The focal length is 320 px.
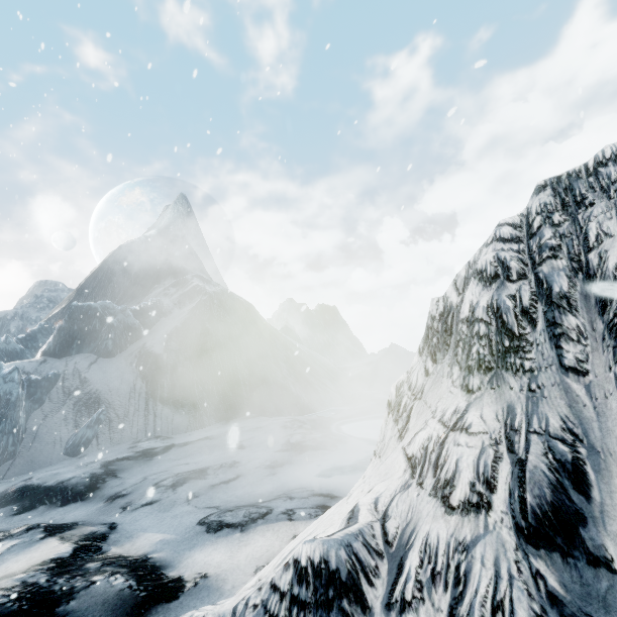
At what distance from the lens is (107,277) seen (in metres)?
40.5

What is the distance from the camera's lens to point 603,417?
7.35ft

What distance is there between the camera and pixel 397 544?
7.73 feet

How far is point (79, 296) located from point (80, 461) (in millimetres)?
31281

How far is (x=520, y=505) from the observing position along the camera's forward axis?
6.52ft

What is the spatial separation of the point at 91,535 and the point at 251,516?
10.4ft

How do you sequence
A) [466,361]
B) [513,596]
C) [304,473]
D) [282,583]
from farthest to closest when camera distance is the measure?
[304,473], [466,361], [282,583], [513,596]

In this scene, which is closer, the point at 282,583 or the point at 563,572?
the point at 563,572

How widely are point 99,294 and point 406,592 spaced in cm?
4472

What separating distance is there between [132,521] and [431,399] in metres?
7.23

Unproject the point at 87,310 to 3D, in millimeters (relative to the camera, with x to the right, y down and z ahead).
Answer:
(-16528, 202, 24415)

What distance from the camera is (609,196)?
3.26 m

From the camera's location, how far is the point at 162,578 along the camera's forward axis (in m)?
4.61

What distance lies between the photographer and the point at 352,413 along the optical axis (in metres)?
17.4

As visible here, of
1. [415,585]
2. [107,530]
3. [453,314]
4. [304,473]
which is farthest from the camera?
[304,473]

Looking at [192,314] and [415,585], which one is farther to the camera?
[192,314]

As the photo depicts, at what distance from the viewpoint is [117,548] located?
5.77 meters

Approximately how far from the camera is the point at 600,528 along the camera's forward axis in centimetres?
182

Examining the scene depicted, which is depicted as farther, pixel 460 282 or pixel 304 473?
pixel 304 473

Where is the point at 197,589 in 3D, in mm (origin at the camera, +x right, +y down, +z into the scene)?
(-1471, 3731, 4259)

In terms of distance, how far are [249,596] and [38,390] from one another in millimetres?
22363

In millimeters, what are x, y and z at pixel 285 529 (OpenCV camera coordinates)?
(-394, 3783, 5469)

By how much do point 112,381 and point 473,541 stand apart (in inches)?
876
